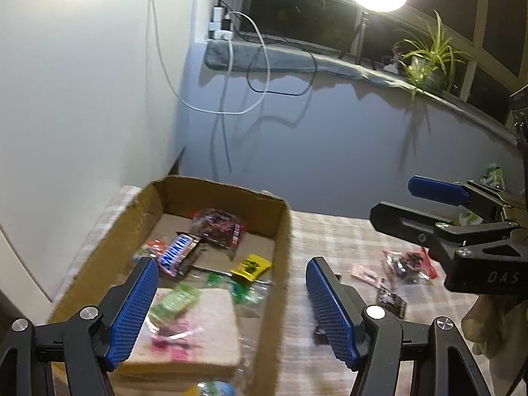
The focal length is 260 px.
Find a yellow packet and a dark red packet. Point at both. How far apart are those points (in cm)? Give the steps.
Yellow packet: pixel (252, 267), depth ≈ 27.3 cm
Dark red packet: pixel (215, 226), depth ≈ 29.3 cm
Gap across the image ≈ 5.9 cm
Depth gap = 29.3 − 27.3 = 2.0 cm
Straight-line distance = √(gap across the image² + depth gap²) = √(5.9² + 2.0²) = 6.2 cm
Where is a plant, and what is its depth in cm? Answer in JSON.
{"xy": [428, 61], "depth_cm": 52.8}
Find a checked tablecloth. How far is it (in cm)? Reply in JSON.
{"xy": [320, 375], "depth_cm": 19.0}
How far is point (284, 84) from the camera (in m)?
0.649
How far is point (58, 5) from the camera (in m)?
0.155
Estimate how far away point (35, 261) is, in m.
0.201
